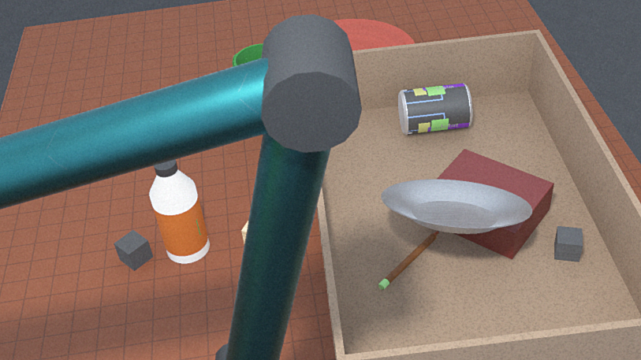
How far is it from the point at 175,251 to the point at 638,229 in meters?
0.616

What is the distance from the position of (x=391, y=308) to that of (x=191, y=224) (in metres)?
0.296

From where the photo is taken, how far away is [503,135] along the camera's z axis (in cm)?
126.1

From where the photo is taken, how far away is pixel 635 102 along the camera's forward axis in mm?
2436

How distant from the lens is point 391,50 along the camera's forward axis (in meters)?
1.266

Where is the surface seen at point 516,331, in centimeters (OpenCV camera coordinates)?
(24.8, 19.1, 97.4)

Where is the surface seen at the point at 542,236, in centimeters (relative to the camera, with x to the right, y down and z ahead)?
(31.4, 8.0, 109.0)

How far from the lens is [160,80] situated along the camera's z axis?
1463 mm

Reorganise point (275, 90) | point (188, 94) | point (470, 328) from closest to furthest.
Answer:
point (275, 90) < point (188, 94) < point (470, 328)

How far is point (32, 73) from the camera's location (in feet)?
4.972

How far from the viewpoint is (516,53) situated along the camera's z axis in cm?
129.1

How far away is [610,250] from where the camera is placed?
3.455ft

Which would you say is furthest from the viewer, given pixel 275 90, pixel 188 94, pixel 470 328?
pixel 470 328

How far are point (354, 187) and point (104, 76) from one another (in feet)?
1.943

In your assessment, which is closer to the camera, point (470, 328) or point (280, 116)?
point (280, 116)

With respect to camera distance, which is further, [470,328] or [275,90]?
[470,328]

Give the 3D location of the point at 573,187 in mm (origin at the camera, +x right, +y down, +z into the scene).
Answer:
(380, 12, 1158)

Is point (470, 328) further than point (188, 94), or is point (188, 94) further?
point (470, 328)

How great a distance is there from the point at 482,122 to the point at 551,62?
0.498 ft

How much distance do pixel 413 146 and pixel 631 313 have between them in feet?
1.423

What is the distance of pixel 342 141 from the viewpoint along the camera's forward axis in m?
0.505

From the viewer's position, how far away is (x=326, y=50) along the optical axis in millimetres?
490

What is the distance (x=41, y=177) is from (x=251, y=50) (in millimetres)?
823
